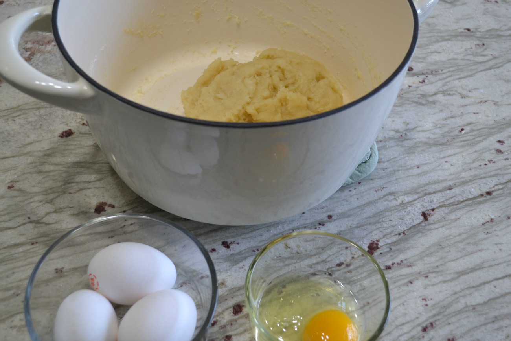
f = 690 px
What's your best estimate of how long the white egg at (130, 271) is?
Approx. 5.6 cm

i wonder if the white egg at (130, 271) is wider than 7.8 cm
No

Find the distance between the white egg at (130, 271) and the camera.
Approx. 43.8 cm

